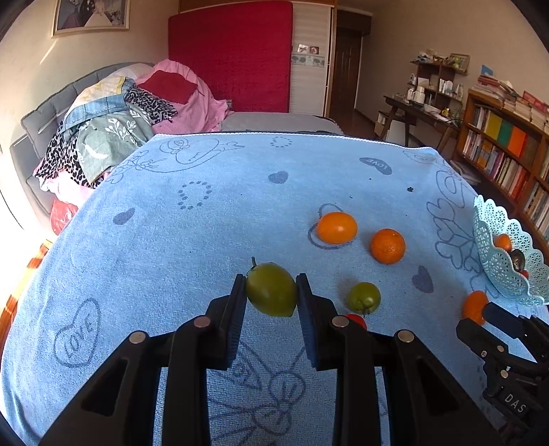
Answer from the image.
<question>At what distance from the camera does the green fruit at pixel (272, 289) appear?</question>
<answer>107 mm</answer>
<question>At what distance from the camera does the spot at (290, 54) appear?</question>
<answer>2296 mm</answer>
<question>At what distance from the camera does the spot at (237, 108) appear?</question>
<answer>2716 mm</answer>
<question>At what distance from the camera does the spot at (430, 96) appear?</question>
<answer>1587 mm</answer>
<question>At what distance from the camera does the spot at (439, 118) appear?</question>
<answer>1241 mm</answer>
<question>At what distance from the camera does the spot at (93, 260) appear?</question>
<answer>187 mm</answer>
